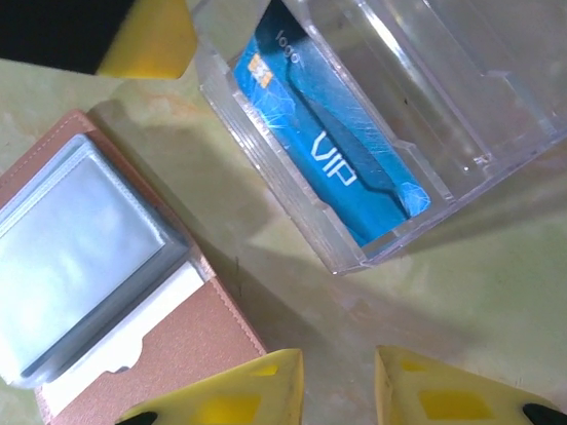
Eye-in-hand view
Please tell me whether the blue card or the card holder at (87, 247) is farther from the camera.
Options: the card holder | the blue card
the card holder
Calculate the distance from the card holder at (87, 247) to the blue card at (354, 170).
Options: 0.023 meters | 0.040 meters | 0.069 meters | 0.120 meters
0.120 meters
